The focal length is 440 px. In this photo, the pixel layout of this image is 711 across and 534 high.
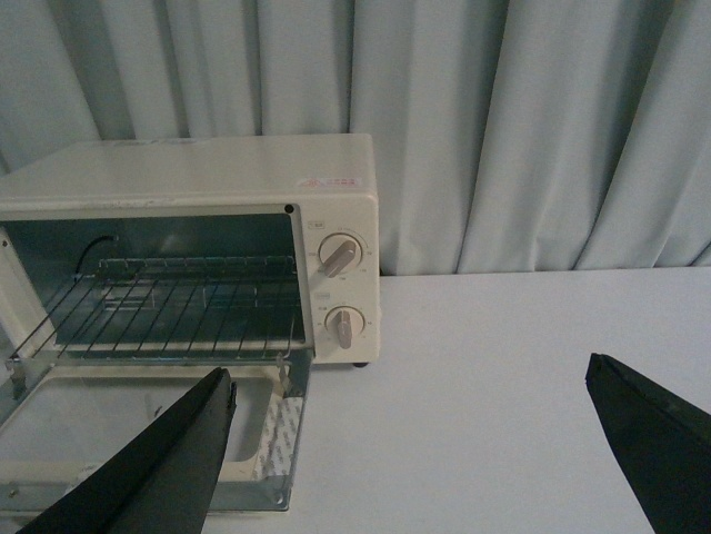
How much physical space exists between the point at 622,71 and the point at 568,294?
269 millimetres

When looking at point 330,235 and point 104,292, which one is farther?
point 104,292

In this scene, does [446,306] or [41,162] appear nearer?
[41,162]

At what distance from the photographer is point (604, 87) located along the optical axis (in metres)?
0.493

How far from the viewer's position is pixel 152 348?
431 mm

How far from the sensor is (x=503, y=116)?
0.492m

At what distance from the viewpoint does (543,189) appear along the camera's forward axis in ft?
1.792

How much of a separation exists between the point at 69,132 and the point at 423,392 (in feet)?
1.628

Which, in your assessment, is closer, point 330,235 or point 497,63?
point 330,235

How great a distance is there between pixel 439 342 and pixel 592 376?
41.3 cm

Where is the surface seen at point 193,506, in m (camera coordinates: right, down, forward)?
(-0.030, 0.044, 0.082)

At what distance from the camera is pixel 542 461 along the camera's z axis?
375mm

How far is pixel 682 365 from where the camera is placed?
46.8 cm

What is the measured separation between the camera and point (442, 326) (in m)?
0.532

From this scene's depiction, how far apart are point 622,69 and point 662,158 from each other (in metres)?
0.118

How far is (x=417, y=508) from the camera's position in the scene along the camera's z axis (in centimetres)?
34.3

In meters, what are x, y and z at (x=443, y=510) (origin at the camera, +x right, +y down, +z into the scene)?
(0.068, 0.185, 0.341)

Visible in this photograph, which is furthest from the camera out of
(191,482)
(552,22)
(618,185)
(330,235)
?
(618,185)

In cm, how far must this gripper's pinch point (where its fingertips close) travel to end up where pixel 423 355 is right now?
40.2

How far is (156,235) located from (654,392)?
545 mm

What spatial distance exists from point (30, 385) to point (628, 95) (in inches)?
28.53

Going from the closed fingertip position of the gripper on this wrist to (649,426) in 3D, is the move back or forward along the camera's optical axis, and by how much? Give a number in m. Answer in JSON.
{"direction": "back", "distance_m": 0.019}

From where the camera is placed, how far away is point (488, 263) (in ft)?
2.043

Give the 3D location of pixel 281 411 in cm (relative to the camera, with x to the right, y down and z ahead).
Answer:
(-7.0, 13.1, 41.6)

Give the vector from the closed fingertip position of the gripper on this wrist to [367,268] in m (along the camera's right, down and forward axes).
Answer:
(0.002, -0.026, 0.278)

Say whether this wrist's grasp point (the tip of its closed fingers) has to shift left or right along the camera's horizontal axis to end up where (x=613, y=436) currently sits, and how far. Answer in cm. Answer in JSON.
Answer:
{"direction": "right", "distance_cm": 4.6}

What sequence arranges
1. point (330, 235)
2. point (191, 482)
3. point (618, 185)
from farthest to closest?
point (618, 185) > point (330, 235) > point (191, 482)
